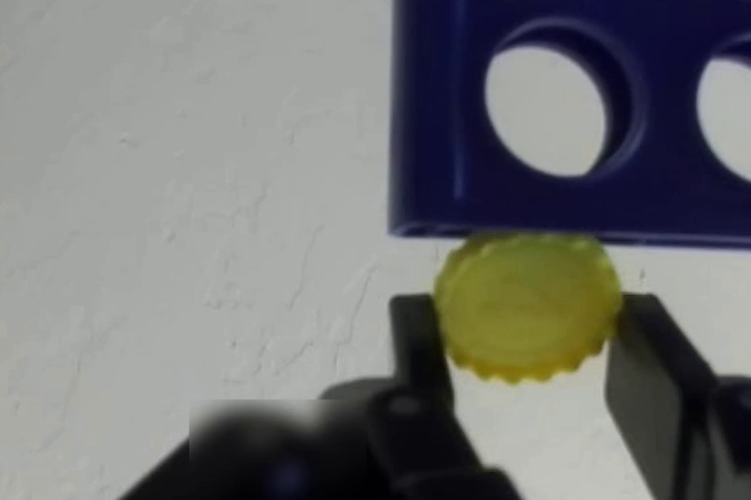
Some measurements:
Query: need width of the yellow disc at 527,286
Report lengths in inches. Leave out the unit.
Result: 1.2
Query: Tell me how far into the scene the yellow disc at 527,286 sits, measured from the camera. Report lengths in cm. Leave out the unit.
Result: 16.0
